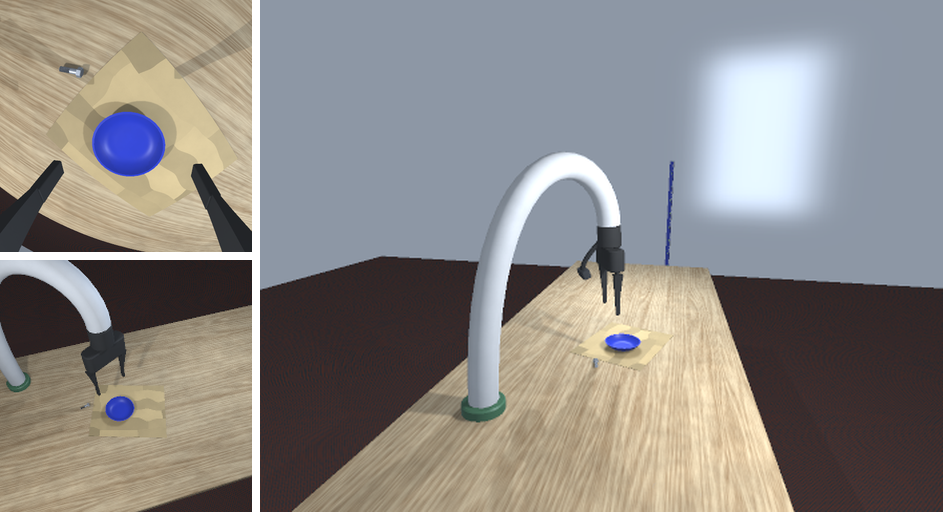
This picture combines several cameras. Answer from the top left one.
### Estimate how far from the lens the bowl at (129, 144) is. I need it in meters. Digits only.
0.231

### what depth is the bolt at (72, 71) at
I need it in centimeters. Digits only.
19.5

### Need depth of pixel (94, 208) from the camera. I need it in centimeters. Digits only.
30.2

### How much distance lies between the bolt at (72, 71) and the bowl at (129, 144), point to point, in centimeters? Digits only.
13.0

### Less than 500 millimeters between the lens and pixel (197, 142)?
yep

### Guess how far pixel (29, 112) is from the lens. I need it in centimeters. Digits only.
23.4

